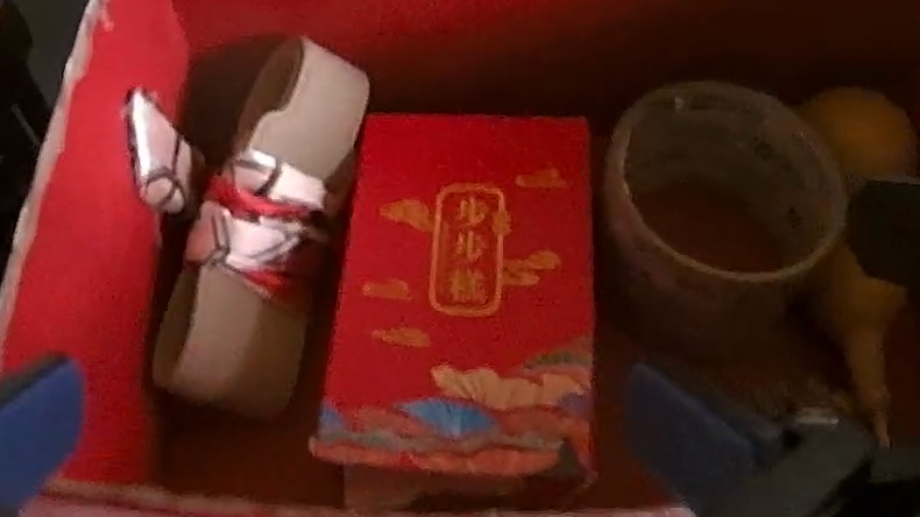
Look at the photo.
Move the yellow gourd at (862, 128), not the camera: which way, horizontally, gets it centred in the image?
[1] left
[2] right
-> 1
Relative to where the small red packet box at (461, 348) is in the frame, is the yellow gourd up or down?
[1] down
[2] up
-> 2
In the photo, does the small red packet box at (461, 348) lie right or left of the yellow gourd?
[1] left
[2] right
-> 1
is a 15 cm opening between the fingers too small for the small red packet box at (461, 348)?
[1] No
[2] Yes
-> 1
